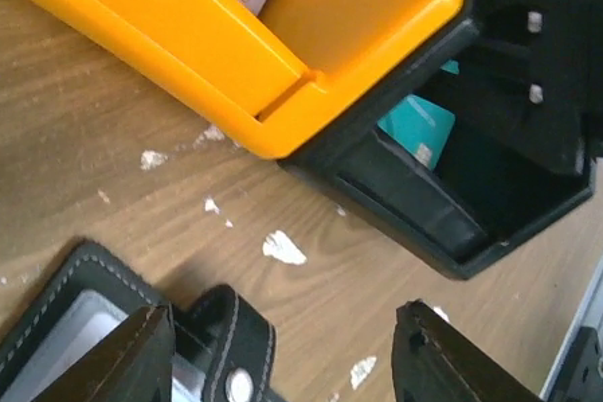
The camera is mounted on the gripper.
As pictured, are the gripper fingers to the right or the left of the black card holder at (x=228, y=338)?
right
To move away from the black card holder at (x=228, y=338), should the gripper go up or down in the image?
up
